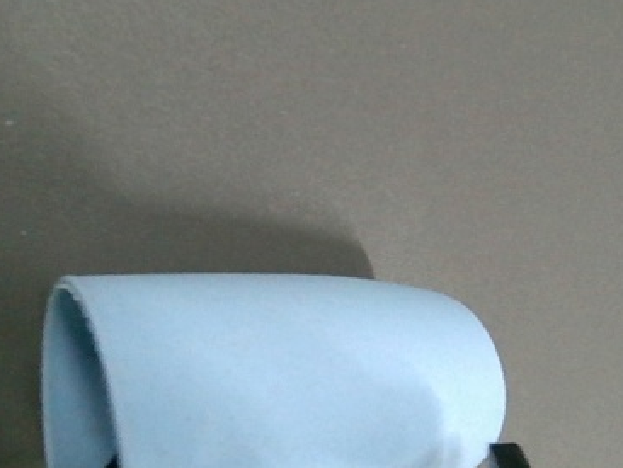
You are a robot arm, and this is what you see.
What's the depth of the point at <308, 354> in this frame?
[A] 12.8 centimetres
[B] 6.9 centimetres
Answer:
A
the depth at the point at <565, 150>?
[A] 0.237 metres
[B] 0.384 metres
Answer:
A
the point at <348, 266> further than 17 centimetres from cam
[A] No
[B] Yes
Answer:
B
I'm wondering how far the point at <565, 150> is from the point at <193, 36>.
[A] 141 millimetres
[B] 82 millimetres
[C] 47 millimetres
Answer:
A
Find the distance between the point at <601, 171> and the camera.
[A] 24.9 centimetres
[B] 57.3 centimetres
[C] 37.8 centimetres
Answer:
A
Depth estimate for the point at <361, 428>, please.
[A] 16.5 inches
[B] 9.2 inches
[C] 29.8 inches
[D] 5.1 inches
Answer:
D
